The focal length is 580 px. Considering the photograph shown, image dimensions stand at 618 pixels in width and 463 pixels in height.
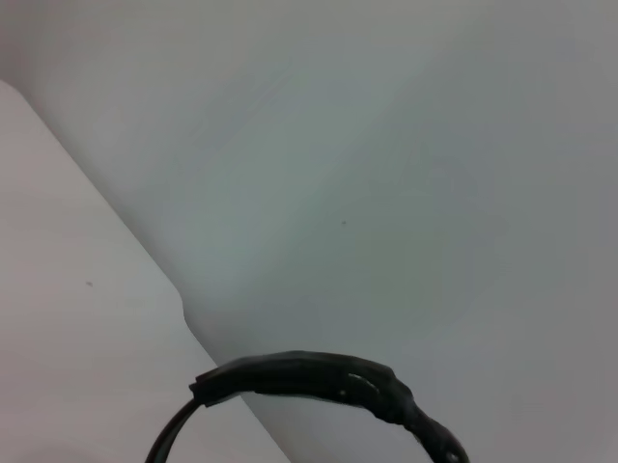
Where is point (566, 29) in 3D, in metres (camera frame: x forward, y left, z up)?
(0.420, -0.179, 0.145)

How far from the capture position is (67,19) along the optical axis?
0.693 m

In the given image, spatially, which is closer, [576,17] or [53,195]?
[576,17]

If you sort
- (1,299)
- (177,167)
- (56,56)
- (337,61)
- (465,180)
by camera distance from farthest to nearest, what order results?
(56,56) > (177,167) > (337,61) > (465,180) > (1,299)

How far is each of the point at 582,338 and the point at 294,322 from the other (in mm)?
226

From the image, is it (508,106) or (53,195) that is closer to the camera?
(508,106)

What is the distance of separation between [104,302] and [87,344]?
2.40 inches

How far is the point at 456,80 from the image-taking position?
45.6cm

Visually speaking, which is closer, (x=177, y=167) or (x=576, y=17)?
(x=576, y=17)

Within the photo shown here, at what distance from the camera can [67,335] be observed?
401 millimetres

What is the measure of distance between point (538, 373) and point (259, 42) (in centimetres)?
37.4

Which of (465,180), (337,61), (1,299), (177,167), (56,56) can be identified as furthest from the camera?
(56,56)

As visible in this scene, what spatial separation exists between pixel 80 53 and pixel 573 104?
533mm

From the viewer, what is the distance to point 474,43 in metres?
0.452

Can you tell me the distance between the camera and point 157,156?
0.604 metres

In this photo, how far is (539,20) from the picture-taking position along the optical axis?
43.0cm

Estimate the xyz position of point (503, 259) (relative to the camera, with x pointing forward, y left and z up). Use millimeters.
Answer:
(427, -137, -20)

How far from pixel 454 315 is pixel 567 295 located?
80 mm

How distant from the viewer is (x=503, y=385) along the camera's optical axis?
420 millimetres

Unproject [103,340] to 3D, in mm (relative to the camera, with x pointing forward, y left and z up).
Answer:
(421, 151, -77)

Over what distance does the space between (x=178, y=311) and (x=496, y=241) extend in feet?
0.914

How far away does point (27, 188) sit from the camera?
53.9 centimetres

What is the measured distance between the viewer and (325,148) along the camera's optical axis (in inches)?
19.97
